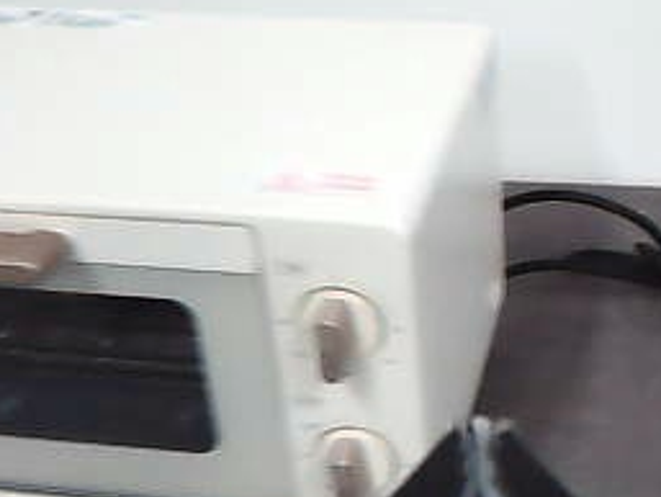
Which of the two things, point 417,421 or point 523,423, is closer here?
point 417,421

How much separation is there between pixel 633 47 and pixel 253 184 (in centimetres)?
41.7

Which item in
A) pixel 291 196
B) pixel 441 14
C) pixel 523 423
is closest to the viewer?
pixel 291 196

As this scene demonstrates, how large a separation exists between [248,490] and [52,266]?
14.4 cm

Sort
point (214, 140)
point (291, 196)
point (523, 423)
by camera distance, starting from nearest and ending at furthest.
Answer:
1. point (291, 196)
2. point (214, 140)
3. point (523, 423)

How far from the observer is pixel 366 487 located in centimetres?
53.0

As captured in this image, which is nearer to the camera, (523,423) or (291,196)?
(291,196)

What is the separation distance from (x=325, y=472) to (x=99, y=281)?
13.1 cm

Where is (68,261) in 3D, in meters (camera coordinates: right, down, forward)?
(-0.109, 0.005, 0.510)

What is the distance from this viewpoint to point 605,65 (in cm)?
82.0

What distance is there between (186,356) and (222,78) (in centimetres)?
14.6

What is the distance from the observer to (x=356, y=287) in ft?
1.564

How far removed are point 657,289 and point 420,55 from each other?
259 mm

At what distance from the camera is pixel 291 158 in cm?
51.0

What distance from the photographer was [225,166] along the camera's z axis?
0.508 m

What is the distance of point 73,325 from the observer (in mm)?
534

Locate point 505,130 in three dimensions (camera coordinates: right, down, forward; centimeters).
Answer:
(13.2, -9.0, 86.9)

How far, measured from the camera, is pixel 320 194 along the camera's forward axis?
1.582 ft

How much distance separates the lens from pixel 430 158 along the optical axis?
503 mm

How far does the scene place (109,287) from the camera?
0.512 meters

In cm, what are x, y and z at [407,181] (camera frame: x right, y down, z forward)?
(3.2, -2.8, 48.5)
